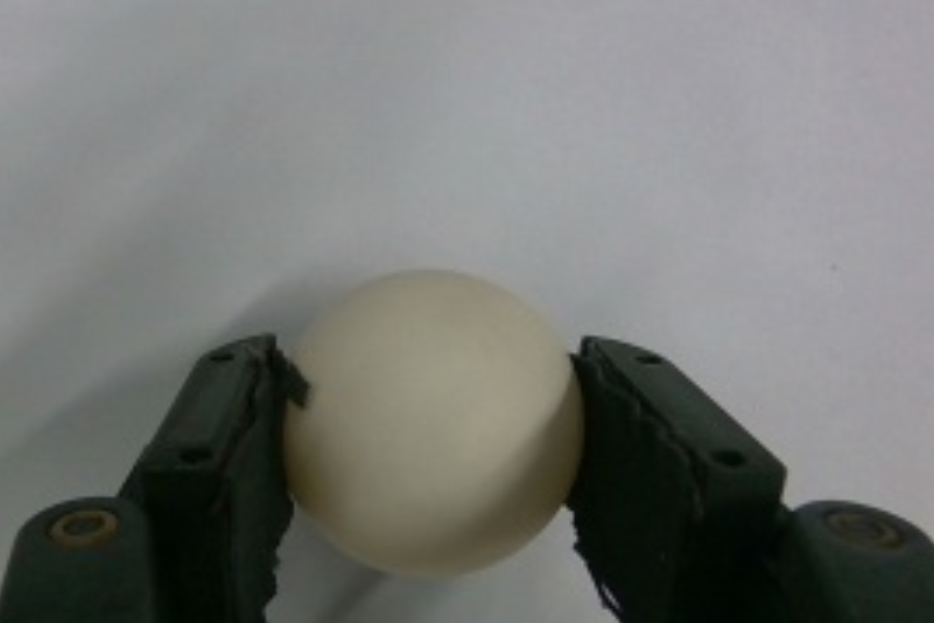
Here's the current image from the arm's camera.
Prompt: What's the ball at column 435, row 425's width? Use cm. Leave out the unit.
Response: 3.3

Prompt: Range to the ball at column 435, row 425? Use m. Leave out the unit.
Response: 0.074

